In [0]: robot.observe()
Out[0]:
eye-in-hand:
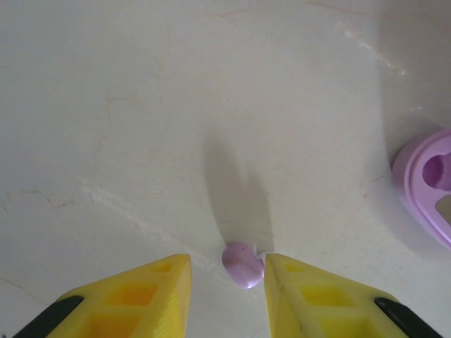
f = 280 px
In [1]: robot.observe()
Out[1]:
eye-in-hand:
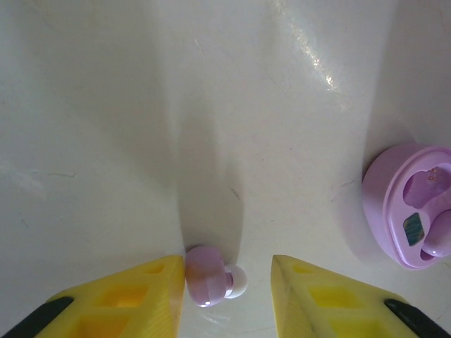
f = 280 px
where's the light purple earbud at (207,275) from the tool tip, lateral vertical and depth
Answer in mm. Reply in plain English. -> Your fingertips get to the light purple earbud at (207,275) if you move the hand 7 mm to the left, 1 mm down and 2 mm back.
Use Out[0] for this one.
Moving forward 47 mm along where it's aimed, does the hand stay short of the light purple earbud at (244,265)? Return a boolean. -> false
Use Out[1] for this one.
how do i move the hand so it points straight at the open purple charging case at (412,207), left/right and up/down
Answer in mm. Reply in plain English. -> Along its own axes, the gripper should go toward the open purple charging case at (412,207) by 73 mm to the right and 10 mm up.
